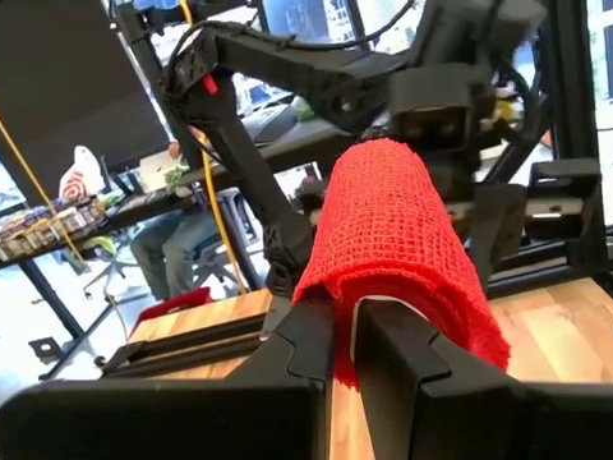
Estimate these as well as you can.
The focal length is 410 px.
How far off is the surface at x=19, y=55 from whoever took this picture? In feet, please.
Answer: roughly 10 feet
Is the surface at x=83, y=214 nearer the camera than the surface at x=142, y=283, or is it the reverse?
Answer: the surface at x=83, y=214
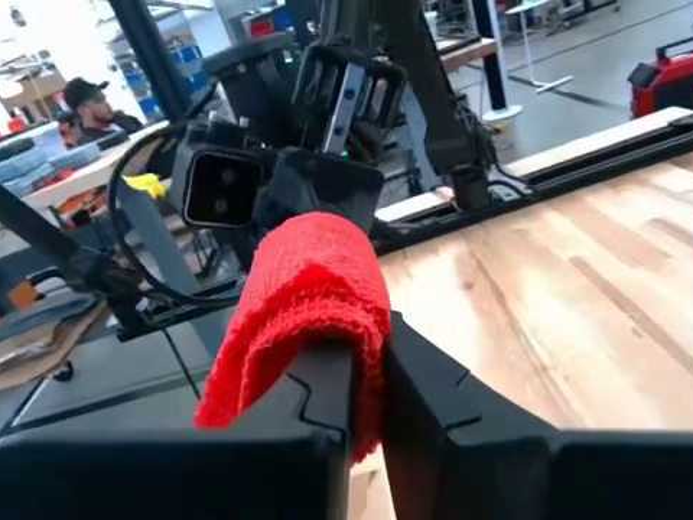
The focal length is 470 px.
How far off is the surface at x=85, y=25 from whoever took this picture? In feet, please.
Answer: roughly 13 feet
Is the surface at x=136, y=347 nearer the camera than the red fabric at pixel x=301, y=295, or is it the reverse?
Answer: the red fabric at pixel x=301, y=295
